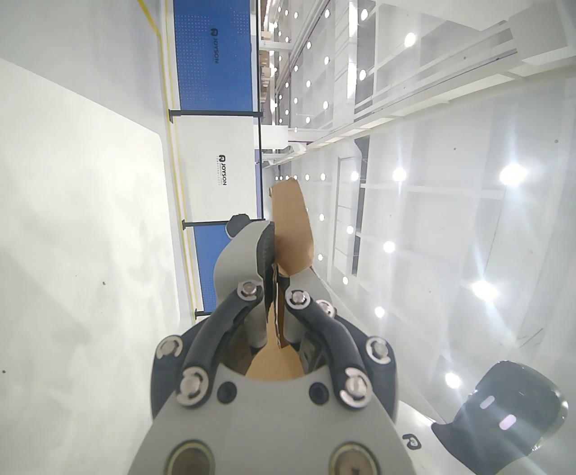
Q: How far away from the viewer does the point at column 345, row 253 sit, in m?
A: 6.366
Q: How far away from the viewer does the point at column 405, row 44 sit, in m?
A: 3.662
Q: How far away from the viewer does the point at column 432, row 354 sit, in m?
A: 4.025
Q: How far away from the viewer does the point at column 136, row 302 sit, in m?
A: 0.410
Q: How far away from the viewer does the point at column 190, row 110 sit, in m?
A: 2.652
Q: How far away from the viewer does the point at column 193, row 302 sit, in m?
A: 3.350
